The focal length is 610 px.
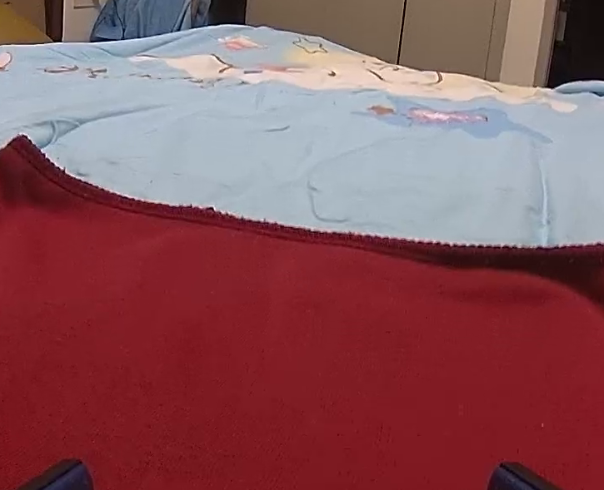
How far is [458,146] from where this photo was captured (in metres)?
0.63

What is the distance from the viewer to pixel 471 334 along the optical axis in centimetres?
24.4

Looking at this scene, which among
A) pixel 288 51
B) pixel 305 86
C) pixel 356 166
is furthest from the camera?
pixel 288 51

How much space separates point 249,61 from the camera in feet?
4.70

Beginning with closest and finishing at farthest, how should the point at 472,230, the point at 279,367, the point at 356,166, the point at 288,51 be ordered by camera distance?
the point at 279,367 < the point at 472,230 < the point at 356,166 < the point at 288,51

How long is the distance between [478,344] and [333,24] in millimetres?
2846

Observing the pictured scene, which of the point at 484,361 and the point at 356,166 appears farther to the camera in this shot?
the point at 356,166

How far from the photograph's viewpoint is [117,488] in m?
0.16

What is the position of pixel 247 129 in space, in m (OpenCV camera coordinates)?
(-0.055, -0.120, 0.633)

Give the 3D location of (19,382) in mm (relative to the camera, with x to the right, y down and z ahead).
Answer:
(-99, 46, 196)

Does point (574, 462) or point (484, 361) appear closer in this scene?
point (574, 462)

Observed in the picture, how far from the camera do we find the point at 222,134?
0.59 metres

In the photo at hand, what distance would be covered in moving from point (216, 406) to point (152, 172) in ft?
1.01

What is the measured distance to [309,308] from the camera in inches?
9.91

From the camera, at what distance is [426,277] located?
0.954 feet

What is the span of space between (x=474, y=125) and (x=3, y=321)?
681 mm

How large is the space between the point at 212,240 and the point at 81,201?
0.298 ft

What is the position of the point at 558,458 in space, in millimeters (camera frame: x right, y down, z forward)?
(82, 66, 177)

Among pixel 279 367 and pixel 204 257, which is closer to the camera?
pixel 279 367

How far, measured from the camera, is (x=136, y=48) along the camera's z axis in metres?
1.40

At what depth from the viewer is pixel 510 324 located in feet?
0.82

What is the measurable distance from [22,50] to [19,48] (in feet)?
0.04

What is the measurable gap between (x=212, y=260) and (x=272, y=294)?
40mm
